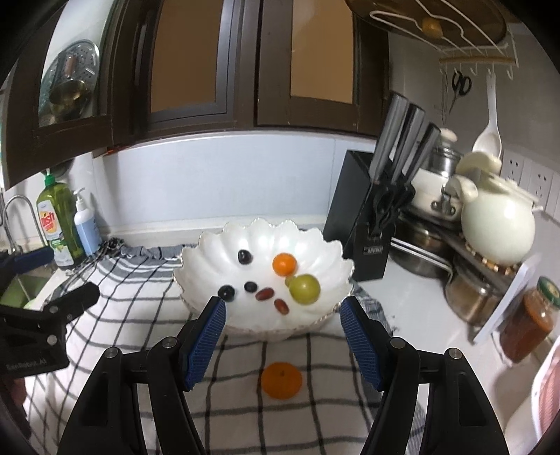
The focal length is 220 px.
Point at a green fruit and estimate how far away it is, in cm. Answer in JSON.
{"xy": [304, 288], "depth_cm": 31.5}
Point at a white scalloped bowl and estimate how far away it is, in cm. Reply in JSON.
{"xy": [210, 266], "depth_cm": 38.6}
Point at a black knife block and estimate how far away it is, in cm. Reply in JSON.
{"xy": [350, 214], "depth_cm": 35.7}
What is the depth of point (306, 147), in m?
0.441
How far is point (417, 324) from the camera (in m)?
0.296
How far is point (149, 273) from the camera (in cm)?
38.6
